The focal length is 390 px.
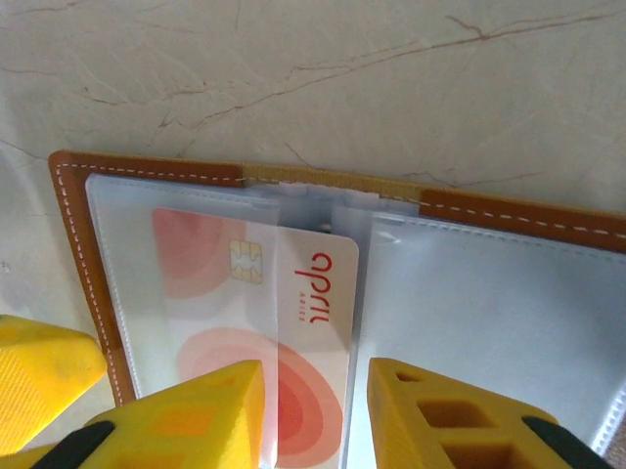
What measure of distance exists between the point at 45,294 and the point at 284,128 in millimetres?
120

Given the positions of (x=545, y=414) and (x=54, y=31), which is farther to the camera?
(x=54, y=31)

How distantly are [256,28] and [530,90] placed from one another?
0.187 ft

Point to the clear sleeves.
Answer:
(127, 225)

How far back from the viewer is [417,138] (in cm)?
8.2

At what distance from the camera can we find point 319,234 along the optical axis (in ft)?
0.279

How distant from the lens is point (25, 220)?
0.132 meters

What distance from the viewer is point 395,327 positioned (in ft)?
0.295

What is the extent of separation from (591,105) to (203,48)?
81 mm

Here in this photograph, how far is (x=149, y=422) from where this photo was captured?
0.064 metres

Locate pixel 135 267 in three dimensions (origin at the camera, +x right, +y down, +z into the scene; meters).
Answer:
(-0.050, 0.009, 0.110)

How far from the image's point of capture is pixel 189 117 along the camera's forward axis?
97 mm

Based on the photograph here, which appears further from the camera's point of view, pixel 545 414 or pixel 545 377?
pixel 545 377

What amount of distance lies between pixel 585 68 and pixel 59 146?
13.2 cm

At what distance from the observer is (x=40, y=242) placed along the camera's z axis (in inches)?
5.29

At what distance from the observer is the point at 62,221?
0.415 ft

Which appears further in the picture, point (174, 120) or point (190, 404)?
point (174, 120)

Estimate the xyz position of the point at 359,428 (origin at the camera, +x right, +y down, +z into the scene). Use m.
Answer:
(0.014, 0.053, 0.105)
